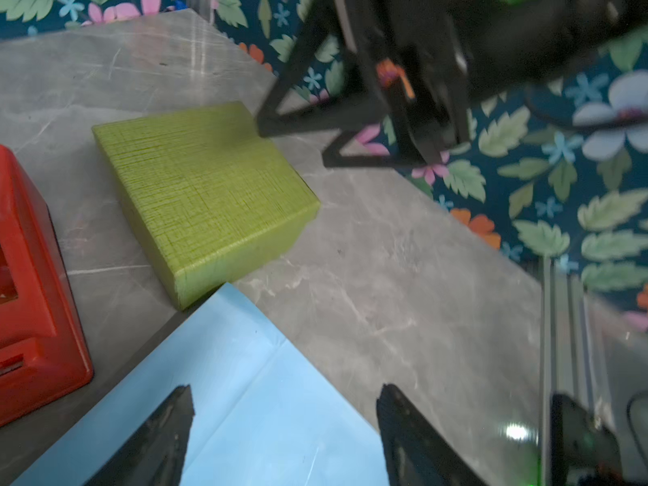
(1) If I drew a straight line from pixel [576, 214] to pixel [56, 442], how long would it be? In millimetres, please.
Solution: I get 626 millimetres.
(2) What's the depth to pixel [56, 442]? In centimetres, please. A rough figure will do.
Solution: The depth is 15 centimetres.
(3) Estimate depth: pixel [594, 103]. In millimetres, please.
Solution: It's roughly 370 millimetres from the lens.
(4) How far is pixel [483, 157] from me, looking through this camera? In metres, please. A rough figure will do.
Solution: It's roughly 0.45 metres from the lens.
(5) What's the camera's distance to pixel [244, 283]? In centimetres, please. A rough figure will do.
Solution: Close to 25 centimetres.
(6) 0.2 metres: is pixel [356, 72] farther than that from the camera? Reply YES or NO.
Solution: NO
